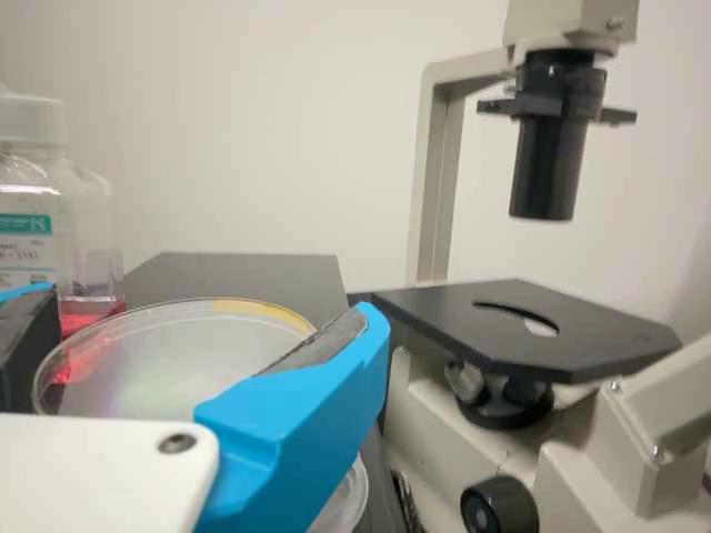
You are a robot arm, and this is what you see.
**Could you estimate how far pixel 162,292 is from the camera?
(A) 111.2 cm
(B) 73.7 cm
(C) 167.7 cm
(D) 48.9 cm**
(D)

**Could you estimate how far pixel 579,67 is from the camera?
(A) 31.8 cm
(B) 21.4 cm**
(A)

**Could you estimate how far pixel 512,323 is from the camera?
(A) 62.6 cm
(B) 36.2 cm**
(B)

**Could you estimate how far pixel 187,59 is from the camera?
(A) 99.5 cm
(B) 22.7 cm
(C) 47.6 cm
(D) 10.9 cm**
(A)

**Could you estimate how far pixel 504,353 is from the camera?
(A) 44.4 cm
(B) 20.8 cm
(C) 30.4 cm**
(C)

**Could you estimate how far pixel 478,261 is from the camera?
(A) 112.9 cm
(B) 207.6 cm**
(A)

